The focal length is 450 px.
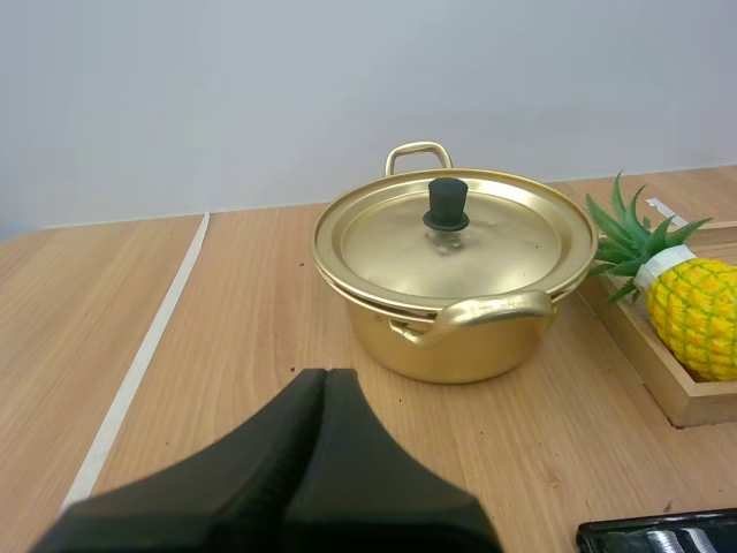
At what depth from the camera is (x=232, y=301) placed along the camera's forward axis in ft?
1.149

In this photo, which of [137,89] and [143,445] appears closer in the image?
[143,445]

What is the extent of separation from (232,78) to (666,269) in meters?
0.376

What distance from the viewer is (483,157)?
46.6 centimetres

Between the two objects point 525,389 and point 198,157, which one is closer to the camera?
point 525,389

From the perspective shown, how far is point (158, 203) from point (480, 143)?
1.123 ft

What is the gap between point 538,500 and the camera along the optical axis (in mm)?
209

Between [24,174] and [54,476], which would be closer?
[54,476]

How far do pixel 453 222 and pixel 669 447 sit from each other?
16.3cm

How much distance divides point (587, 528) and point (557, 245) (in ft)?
0.466

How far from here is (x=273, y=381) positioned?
0.279 metres

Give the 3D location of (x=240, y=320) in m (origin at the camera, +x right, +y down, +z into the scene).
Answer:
(-0.101, 0.034, 0.331)

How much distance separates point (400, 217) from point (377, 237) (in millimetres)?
27

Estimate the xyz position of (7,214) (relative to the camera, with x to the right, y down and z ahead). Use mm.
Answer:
(-388, -63, 466)

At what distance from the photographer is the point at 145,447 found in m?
0.246

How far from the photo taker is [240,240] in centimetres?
42.9

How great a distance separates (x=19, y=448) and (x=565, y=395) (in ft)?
1.024

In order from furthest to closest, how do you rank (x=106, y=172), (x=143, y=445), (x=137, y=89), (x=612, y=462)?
(x=106, y=172), (x=137, y=89), (x=143, y=445), (x=612, y=462)

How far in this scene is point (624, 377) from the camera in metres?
0.264

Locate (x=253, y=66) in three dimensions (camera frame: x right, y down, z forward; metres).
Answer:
(-0.110, -0.187, 0.399)

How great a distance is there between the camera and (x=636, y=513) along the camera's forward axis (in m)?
0.201

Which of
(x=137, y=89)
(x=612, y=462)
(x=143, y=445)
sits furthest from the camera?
(x=137, y=89)

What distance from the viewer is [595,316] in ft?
1.013
